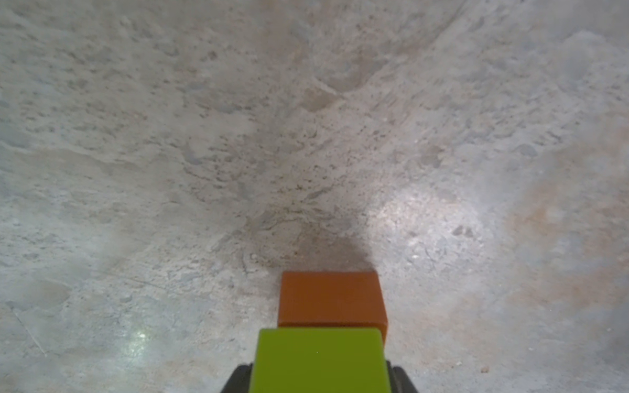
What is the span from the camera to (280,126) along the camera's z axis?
0.284 feet

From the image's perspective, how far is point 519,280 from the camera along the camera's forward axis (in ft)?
0.368

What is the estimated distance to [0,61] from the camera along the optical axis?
0.079 metres

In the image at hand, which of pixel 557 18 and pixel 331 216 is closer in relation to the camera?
pixel 557 18

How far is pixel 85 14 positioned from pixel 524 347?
0.163 meters

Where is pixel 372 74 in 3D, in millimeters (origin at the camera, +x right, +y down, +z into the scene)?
(14, -26, 80)

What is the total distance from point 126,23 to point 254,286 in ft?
0.247

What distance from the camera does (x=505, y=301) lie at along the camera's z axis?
0.383ft

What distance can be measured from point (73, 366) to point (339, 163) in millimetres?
123

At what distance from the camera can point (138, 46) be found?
7.7 centimetres

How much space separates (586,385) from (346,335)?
11.9cm

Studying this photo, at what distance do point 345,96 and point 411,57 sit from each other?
0.017 metres

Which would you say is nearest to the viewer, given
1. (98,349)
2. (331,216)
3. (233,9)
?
(233,9)

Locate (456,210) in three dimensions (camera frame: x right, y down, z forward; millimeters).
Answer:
(40, 4, 99)

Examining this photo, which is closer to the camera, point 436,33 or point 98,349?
point 436,33

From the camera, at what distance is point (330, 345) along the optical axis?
3.50 inches

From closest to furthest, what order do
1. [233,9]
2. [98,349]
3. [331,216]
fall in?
[233,9] → [331,216] → [98,349]

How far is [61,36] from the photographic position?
7.6cm

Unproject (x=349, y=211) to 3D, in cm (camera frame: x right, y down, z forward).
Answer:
(1.0, 0.4, 9.9)

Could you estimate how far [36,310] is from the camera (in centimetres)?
11.9

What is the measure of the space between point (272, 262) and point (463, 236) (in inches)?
2.26

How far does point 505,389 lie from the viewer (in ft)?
0.466
